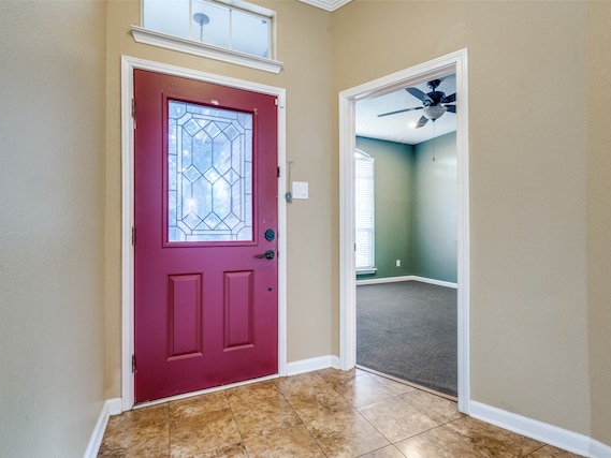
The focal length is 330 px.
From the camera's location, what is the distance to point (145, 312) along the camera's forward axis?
2055mm

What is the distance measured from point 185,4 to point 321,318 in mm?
2403

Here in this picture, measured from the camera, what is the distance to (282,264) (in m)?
2.46

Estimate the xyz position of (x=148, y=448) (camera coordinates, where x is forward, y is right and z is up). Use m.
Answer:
(1.66, -0.77, -1.09)

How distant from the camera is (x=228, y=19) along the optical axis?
2348 mm

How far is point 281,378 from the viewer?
7.99 feet

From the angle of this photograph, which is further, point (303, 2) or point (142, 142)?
point (303, 2)

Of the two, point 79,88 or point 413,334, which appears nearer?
point 79,88

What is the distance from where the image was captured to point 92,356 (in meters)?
1.64

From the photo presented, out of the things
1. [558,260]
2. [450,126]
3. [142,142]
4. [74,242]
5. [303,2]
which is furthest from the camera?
[450,126]

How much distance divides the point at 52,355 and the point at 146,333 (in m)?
1.04

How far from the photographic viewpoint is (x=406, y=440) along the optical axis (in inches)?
67.5

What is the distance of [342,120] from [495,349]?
185 centimetres

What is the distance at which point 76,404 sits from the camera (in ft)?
4.36

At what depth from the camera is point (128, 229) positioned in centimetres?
200

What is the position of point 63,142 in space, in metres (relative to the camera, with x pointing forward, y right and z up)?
(1.20, -0.86, 0.31)

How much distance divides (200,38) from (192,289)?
1.68 metres

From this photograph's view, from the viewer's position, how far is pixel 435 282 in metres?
6.36

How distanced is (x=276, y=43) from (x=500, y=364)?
8.36ft

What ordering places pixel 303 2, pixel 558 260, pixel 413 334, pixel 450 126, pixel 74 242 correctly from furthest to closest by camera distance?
pixel 450 126, pixel 413 334, pixel 303 2, pixel 558 260, pixel 74 242

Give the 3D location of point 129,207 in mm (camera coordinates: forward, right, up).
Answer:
(2004, -1047, 128)

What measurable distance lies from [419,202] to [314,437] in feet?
18.5
